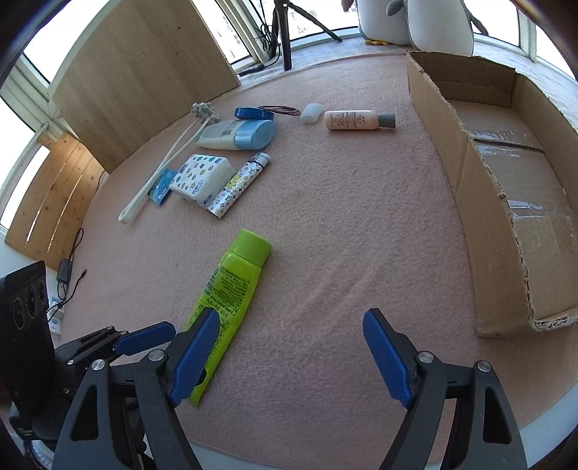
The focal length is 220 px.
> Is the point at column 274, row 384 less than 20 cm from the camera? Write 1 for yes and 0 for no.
1
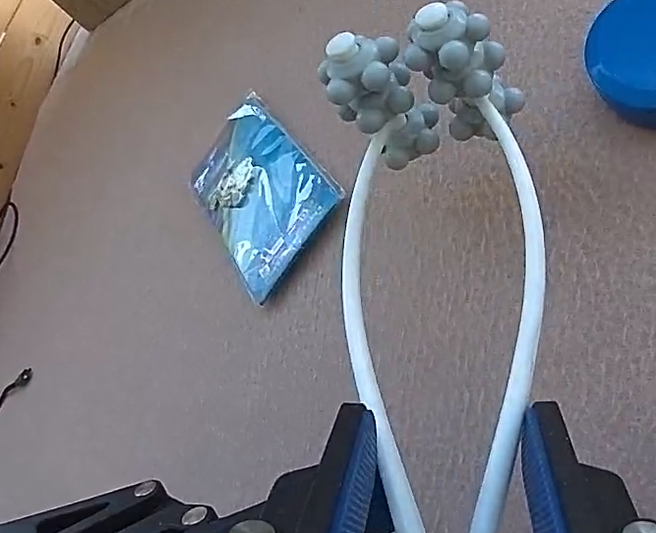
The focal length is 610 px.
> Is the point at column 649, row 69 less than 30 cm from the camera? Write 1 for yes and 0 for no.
1
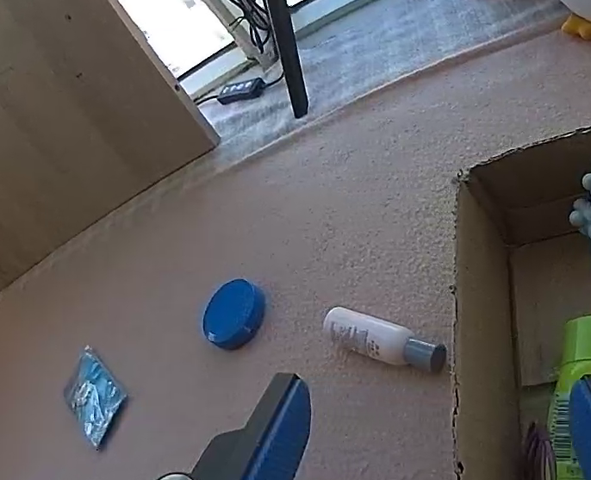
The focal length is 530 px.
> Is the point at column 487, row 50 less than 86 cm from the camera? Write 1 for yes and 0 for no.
1
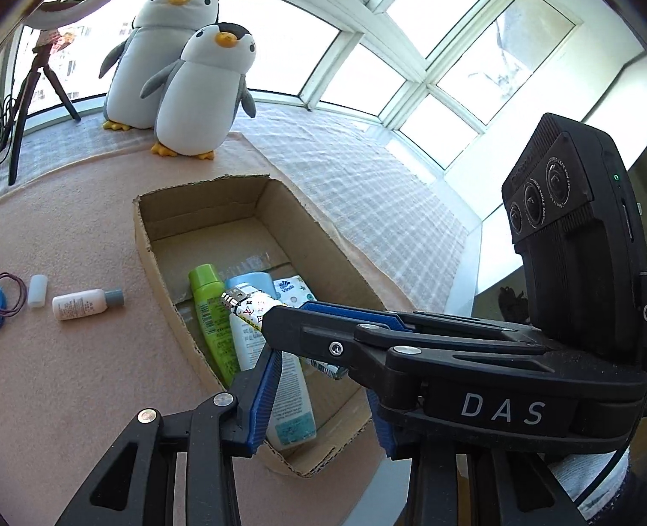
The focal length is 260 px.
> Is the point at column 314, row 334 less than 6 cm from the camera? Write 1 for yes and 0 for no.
0
